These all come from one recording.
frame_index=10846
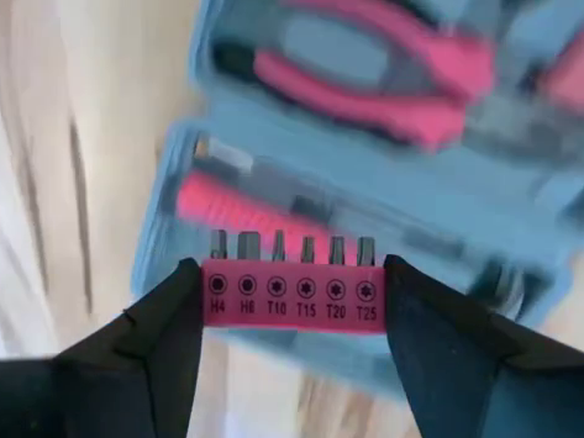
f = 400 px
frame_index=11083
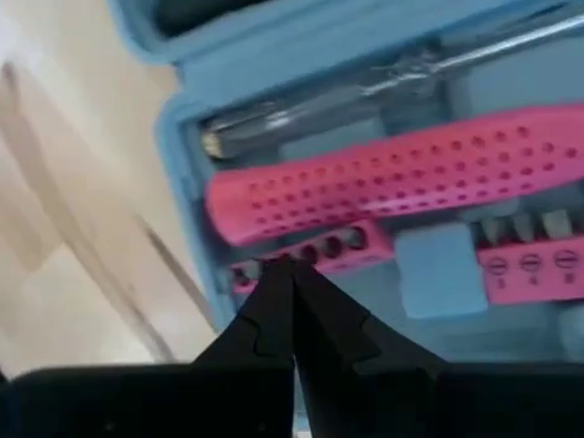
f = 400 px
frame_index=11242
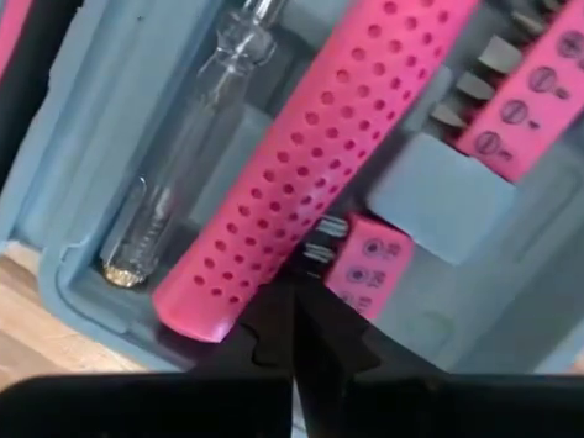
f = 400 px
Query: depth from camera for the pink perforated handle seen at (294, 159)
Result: approximately 8.2 cm
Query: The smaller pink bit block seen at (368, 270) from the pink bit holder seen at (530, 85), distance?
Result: approximately 5.1 cm
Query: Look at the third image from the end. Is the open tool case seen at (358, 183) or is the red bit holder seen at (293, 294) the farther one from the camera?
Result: the open tool case
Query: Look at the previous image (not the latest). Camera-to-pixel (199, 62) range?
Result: approximately 10.5 cm
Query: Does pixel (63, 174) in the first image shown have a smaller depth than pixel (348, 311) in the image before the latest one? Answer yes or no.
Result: no
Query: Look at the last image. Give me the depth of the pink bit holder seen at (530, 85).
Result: approximately 8.6 cm
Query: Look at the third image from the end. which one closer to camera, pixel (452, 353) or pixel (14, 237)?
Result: pixel (452, 353)
